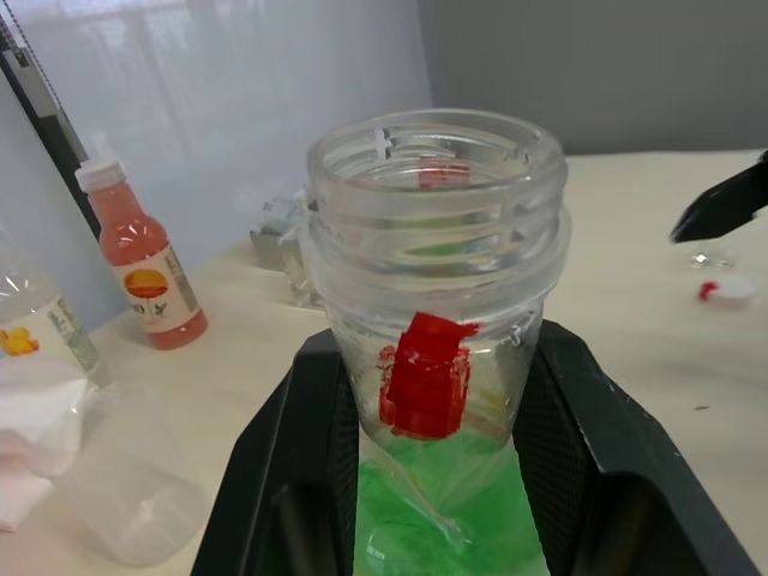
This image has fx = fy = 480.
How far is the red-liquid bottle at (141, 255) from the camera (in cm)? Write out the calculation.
Real span ≈ 20.3 cm
Opposite edges: (90, 161), (188, 343)
Span in pixels = √((188 - 90)² + (343 - 161)²) = 207 px
Depth = focal length × real span / span in pixels = 480 × 20.3 / 207 = 47.1 cm
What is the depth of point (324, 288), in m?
0.068
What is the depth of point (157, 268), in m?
0.470
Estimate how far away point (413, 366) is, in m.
0.062
